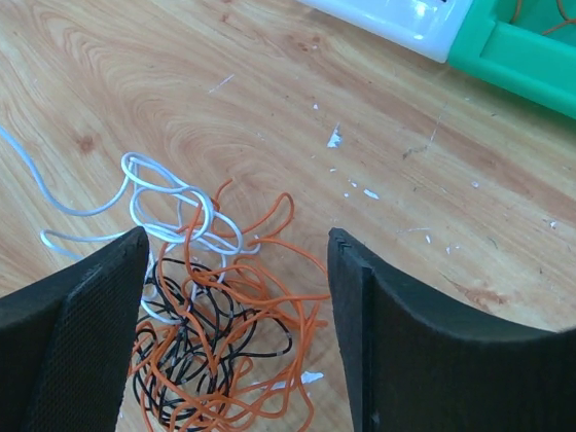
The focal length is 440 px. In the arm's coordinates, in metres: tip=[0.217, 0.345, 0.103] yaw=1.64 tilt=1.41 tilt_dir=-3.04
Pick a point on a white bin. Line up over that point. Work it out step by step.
White bin: at (409, 7)
Spot straight below the gripper: (284, 309)
Gap right in the picture ≈ 0.085 m
Gap up in the picture ≈ 0.151 m
Picture right, in the arm's axes = (cos(yaw), sin(yaw)) = (cos(1.64), sin(1.64)) = (-0.069, 0.998)
Picture up, in the arm's axes = (-sin(yaw), cos(yaw)) = (-0.998, -0.069)
Move = gap right × picture right + gap up × picture up = 0.085 × (-0.069, 0.998) + 0.151 × (-0.998, -0.069) = (-0.157, 0.074) m
Goal = tip + move = (0.217, 0.345) + (-0.157, 0.074) = (0.060, 0.419) m
Distance to move = √((-0.157)² + 0.074²) = 0.174 m
Lined up before moving (within 0.02 m)? 0.174 ≥ 0.02, so no
